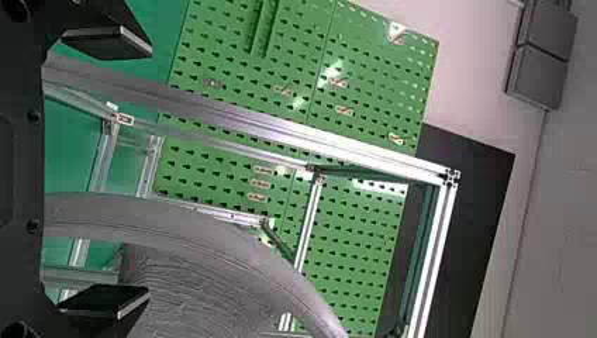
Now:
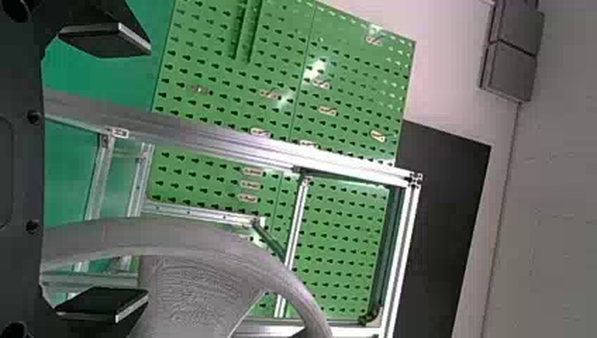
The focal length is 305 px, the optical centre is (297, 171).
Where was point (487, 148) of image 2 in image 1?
[511, 158]
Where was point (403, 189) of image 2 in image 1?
[436, 188]
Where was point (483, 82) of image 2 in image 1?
[508, 87]
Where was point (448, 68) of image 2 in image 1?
[471, 71]
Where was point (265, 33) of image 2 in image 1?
[282, 27]
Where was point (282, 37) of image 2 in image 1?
[299, 32]
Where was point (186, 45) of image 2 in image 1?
[201, 37]
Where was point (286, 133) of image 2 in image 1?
hidden
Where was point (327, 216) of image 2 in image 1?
[339, 220]
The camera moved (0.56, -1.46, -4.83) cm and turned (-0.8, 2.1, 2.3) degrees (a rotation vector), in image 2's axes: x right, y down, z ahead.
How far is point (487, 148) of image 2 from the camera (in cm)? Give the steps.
Match in image 1: (511, 158)
Lens distortion: small
Without the rotation = (511, 158) rotated by (0.8, -2.1, -2.3) degrees = (494, 146)
Parallax in x = 494 - 487 = 7 px, too small to triangulate
Estimated depth ≈ 161.3 cm
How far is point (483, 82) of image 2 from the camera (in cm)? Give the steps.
Match in image 1: (508, 87)
Lens distortion: small
Without the rotation = (508, 87) rotated by (0.8, -2.1, -2.3) degrees = (489, 76)
Parallax in x = 489 - 483 = 6 px, too small to triangulate
Estimated depth ≈ 163.2 cm
